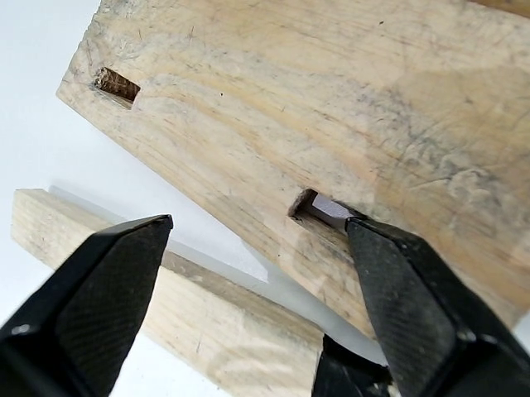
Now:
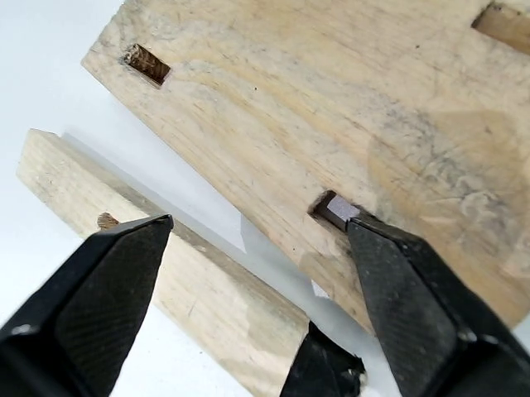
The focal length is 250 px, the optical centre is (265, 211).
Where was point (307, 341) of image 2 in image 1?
[324, 360]
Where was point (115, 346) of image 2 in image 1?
on the gripper
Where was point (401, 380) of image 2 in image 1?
on the gripper
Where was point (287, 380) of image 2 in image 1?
out of view
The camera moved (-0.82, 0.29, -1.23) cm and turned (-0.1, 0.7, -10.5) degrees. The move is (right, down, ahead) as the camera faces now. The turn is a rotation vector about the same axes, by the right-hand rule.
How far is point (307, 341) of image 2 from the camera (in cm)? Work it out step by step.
Match in image 1: (324, 360)
Lens distortion: small
Corrected for the turn = (324, 360) rotated by (0.1, -0.7, 10.5) degrees = (293, 367)
Parallax in y = 367 - 341 = 26 px
Pixels from centre = 367 - 211 = 156 px
Depth = (focal length * move down - pixels from centre * move ahead) / parallax = (250 * 0.29 - 156 * (-1.23)) / 26 = (72.5 - (-191.88)) / 26 = 264.38 / 26 = 10.2 cm
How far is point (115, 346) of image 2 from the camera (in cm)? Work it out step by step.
Match in image 1: it moves with the camera, so can't triangulate
Estimated depth ~ 6.8 cm
